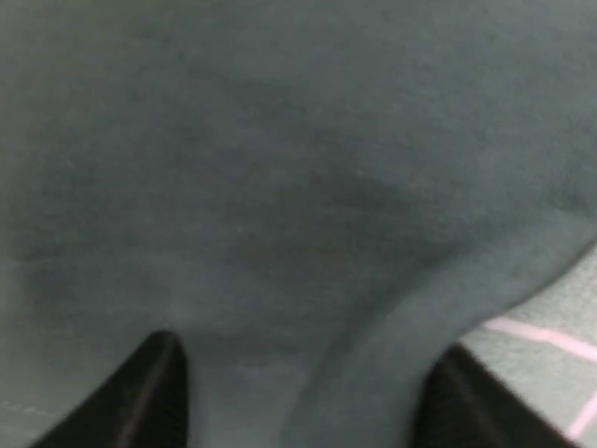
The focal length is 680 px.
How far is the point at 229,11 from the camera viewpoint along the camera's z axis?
0.084m

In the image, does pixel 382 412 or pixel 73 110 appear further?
pixel 382 412

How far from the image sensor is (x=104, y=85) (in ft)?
0.292

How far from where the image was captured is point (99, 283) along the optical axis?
10.5 centimetres

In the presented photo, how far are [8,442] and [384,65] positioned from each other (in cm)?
9.4

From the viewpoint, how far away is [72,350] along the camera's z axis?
112 millimetres

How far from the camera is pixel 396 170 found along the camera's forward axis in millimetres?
94

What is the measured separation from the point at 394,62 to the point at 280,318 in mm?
43

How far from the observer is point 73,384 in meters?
0.116

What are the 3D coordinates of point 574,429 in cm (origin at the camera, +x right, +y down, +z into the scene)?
(4.7, 3.5, 11.8)

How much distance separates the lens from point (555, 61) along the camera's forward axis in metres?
0.086

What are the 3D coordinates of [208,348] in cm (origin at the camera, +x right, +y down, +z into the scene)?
(-1.5, 2.0, 11.1)

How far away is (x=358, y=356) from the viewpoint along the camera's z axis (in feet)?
0.354

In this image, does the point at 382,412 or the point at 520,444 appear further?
the point at 382,412

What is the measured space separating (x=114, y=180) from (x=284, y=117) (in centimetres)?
2.6

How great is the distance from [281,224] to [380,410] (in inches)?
1.44

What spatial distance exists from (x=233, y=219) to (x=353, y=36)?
0.102 feet

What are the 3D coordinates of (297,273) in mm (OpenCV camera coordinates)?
(0, 7, 103)

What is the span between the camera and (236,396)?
0.115m

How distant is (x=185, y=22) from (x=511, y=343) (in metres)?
0.070

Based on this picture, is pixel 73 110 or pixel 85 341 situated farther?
pixel 85 341
